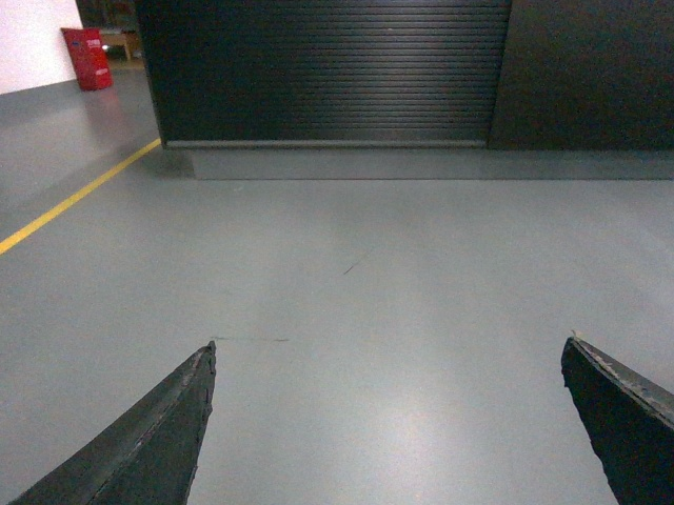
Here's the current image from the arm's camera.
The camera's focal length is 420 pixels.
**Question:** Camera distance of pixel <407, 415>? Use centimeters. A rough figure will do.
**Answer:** 80 cm

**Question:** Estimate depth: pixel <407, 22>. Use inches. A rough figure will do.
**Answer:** 60 in

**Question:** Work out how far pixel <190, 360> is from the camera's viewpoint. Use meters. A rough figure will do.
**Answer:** 0.09 m

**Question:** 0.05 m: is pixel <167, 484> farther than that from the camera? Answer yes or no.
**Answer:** Yes

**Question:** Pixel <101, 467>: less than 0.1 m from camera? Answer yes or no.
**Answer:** Yes

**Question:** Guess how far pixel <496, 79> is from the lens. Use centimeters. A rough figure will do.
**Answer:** 159 cm

